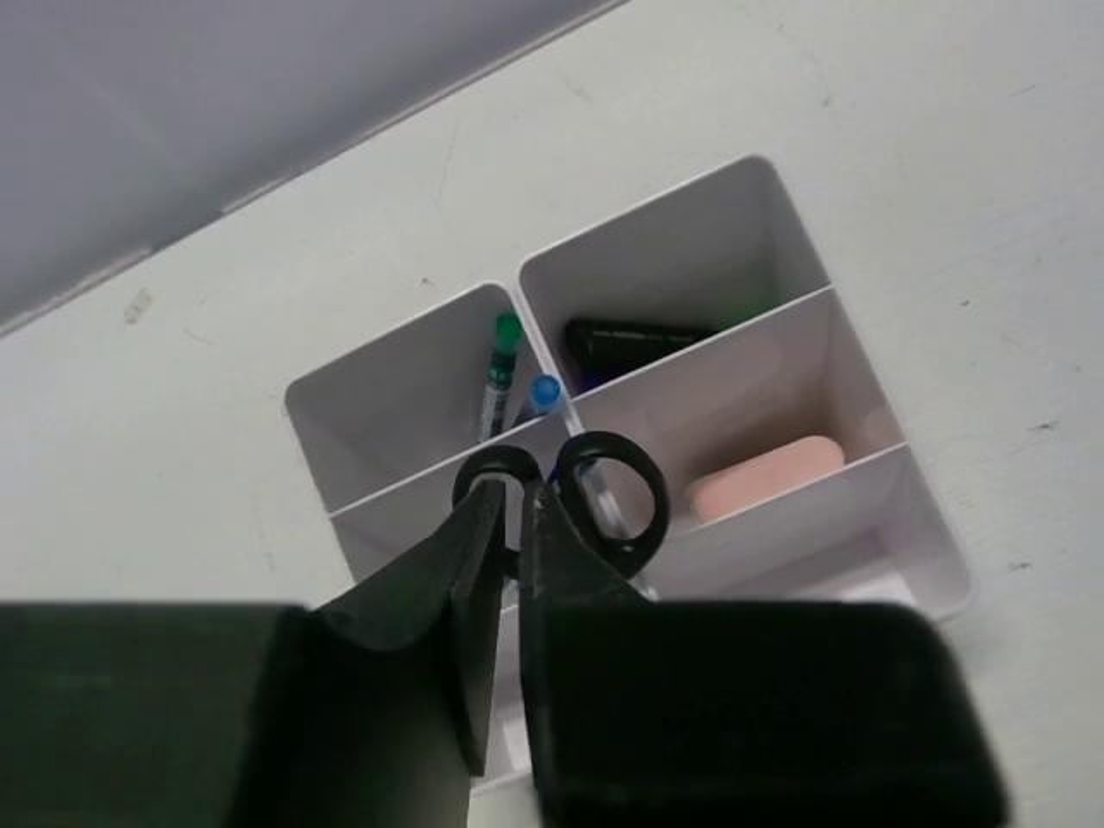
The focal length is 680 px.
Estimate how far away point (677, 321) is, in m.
0.284
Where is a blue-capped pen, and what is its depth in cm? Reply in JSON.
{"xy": [542, 395], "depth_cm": 22.4}
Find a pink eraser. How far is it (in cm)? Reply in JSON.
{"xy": [768, 478], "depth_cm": 27.1}
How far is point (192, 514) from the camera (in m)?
0.421
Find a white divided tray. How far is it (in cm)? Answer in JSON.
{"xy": [858, 368], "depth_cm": 22.5}
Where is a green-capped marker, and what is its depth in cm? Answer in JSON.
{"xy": [501, 366], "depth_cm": 25.9}
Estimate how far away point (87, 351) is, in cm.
53.3
